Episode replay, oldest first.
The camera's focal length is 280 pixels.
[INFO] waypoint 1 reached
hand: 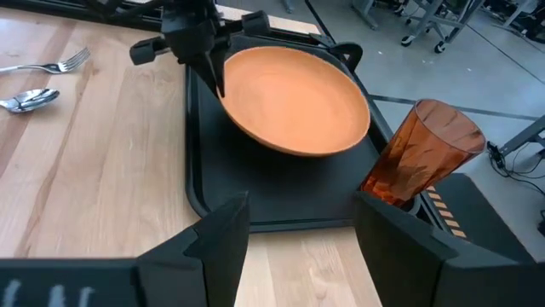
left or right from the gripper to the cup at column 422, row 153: right
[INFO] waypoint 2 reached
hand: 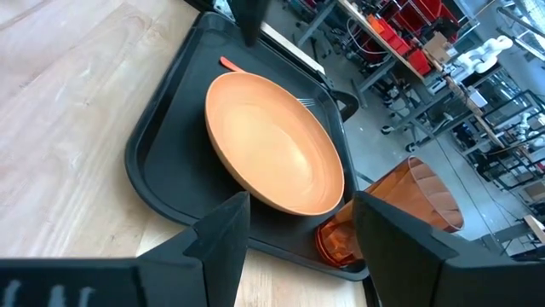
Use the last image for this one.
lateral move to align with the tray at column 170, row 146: left by 12 centimeters
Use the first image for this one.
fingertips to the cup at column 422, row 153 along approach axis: 19 centimeters
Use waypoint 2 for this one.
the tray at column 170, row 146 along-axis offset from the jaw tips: 19 centimeters
